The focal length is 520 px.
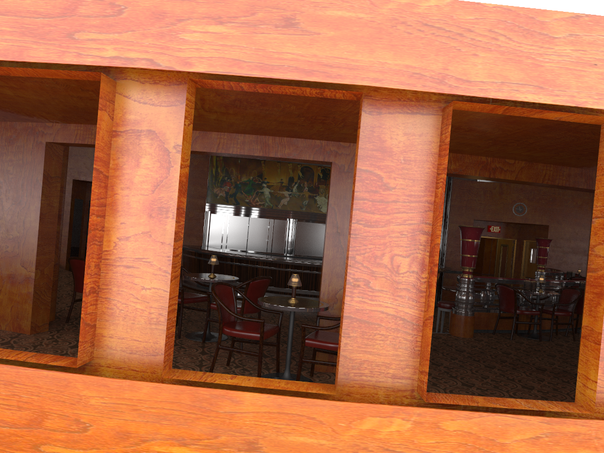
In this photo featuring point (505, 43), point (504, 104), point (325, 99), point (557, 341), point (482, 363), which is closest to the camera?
point (505, 43)

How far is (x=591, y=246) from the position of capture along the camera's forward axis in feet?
8.79

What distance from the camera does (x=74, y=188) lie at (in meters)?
12.8

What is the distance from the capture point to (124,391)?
96.9 inches

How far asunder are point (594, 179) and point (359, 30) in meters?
4.14

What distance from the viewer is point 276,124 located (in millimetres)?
4492

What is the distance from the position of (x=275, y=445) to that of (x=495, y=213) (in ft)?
45.3

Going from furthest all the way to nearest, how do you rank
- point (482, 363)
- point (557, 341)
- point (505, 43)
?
point (557, 341), point (482, 363), point (505, 43)

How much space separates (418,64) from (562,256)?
13861 millimetres

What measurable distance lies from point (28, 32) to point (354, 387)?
2.35 meters

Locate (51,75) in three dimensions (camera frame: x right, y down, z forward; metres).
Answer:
(-1.28, -0.81, 2.66)

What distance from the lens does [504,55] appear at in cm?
243

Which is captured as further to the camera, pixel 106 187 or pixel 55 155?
pixel 55 155

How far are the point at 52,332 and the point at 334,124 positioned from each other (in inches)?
152

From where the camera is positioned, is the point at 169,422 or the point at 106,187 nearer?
the point at 169,422

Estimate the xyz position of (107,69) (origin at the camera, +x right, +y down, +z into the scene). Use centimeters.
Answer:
(-100, -84, 269)

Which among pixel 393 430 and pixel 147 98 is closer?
pixel 393 430

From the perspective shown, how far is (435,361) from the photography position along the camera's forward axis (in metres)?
5.95

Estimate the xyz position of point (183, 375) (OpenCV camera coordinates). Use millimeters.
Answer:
(-582, 697, 2574)

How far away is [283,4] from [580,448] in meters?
2.51

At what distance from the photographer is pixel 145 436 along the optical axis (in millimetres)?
2461

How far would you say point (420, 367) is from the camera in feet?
8.58

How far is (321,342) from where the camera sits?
440cm
